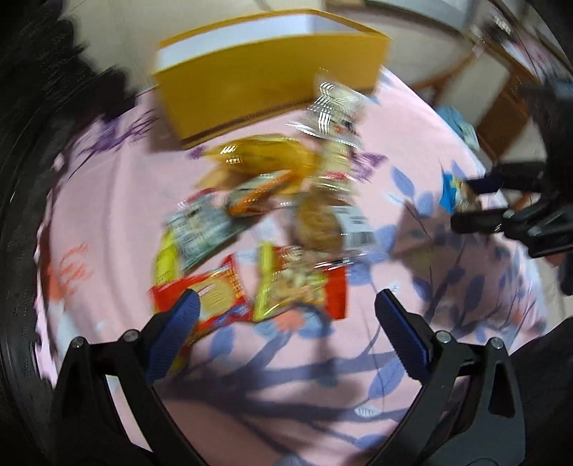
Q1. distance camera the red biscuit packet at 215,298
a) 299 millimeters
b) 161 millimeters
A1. b

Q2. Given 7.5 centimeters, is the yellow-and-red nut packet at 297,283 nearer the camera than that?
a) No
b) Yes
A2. a

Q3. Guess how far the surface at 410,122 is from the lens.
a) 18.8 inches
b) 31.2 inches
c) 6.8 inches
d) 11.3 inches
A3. d

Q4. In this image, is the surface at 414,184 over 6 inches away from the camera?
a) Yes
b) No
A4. a

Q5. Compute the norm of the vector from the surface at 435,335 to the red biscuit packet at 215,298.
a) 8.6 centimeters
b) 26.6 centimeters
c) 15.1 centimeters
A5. c

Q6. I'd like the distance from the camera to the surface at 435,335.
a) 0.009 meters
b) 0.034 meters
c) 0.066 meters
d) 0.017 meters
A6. c

